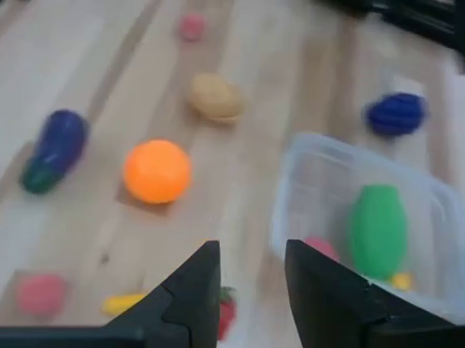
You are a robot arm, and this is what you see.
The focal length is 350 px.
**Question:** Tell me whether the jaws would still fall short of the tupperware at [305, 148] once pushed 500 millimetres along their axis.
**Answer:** nope

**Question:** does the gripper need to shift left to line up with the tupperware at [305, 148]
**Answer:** nope

